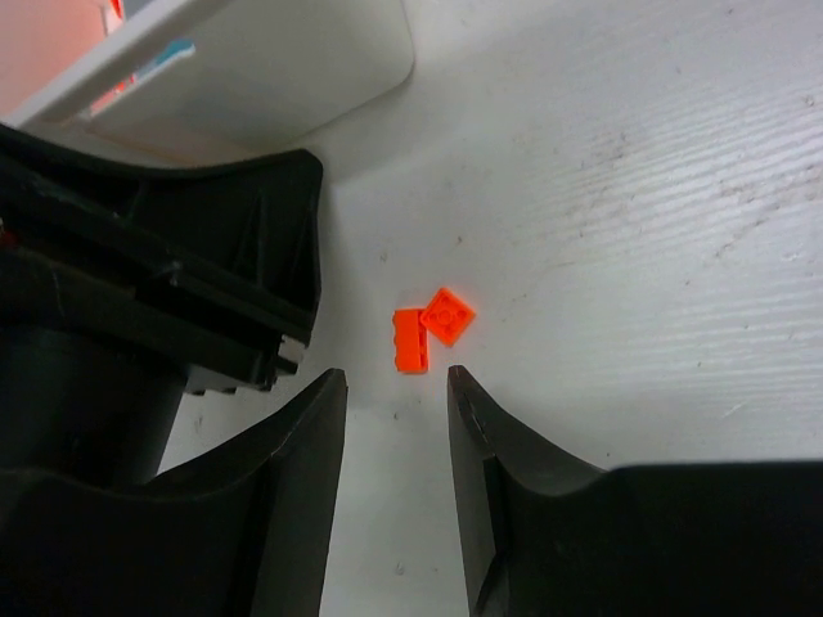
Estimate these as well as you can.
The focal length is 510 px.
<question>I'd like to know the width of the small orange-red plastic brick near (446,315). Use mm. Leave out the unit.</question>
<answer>16</answer>
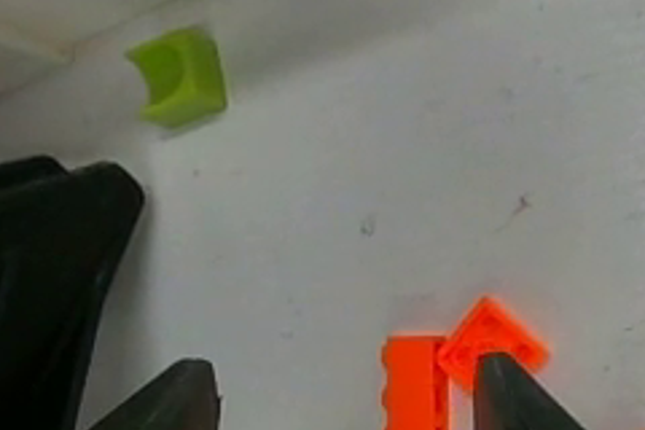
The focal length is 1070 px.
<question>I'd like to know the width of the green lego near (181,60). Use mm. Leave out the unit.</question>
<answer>16</answer>
